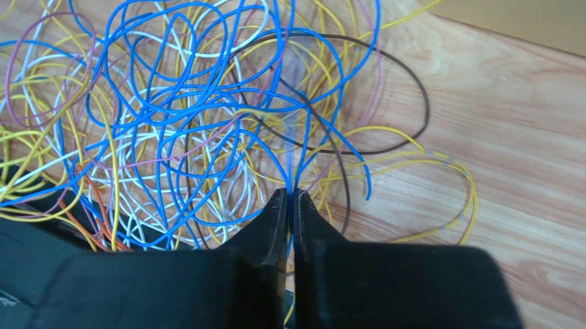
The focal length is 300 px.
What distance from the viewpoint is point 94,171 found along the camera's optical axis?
216 millimetres

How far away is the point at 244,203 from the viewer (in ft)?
0.642

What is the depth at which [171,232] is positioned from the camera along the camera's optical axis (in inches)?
7.93

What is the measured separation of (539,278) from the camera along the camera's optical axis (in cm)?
17.0

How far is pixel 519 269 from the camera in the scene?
6.75 inches

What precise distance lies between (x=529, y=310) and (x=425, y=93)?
142mm

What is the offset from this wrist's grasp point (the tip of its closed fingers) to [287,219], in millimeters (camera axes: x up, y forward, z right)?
(-3, -41, 0)

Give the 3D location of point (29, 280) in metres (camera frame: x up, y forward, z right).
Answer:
(-0.095, 0.236, -0.209)

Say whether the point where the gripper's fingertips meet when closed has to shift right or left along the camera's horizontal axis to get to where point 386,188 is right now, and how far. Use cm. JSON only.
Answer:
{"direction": "right", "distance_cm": 6.0}

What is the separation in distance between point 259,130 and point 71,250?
0.179 metres

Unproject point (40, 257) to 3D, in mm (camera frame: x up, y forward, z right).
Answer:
(-75, 233, -198)

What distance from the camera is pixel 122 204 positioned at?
214 mm

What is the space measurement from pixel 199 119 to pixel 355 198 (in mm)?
114

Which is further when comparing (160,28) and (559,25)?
(160,28)

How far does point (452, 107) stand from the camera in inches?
6.75

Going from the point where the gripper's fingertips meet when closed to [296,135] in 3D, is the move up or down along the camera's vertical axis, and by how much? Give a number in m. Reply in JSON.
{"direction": "up", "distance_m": 0.035}

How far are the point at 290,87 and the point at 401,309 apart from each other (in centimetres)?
16.5

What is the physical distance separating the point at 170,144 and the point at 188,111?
3.1 centimetres

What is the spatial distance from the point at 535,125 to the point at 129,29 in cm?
26.1

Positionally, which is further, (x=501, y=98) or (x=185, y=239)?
(x=185, y=239)

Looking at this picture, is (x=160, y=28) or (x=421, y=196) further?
(x=160, y=28)

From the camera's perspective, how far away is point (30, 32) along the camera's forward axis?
22.2 cm

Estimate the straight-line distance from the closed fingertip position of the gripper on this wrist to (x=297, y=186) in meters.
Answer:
0.039

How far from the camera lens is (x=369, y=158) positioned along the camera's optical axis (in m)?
0.181

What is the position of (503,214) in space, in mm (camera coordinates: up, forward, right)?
(-30, 171, 126)
